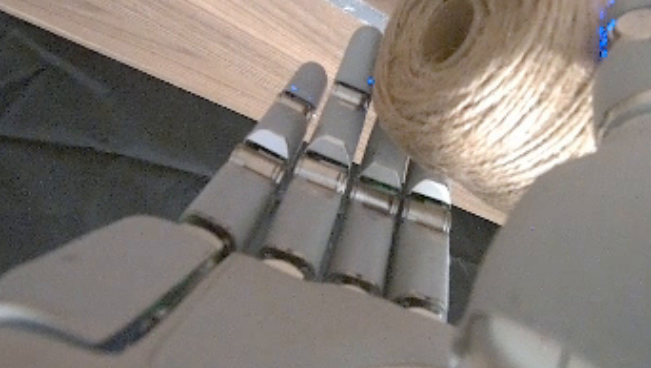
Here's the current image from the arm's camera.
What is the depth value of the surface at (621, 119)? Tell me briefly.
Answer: About 3 in.
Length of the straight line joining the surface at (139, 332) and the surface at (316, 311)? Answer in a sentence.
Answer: The distance is about 1 in.
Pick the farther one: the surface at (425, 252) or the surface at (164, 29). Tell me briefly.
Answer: Looks like the surface at (164, 29).
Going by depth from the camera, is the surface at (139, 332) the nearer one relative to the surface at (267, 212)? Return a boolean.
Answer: True
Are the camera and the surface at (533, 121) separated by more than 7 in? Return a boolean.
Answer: False
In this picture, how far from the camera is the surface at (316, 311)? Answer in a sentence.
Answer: I'd estimate 3 in.
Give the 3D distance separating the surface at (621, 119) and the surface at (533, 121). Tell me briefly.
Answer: About 1 in, straight-line.
